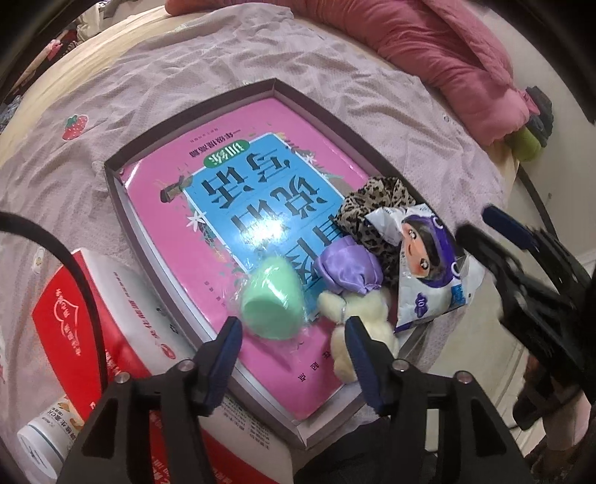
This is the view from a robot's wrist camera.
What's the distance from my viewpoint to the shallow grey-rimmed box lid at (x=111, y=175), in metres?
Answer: 0.157 metres
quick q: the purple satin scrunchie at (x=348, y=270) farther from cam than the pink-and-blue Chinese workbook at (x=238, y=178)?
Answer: nope
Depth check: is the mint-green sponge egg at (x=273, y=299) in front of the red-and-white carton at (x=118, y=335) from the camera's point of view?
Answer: nope
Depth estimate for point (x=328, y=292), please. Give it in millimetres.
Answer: 160 millimetres
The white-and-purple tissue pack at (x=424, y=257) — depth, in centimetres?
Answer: 14.2 centimetres
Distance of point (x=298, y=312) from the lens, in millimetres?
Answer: 140 millimetres
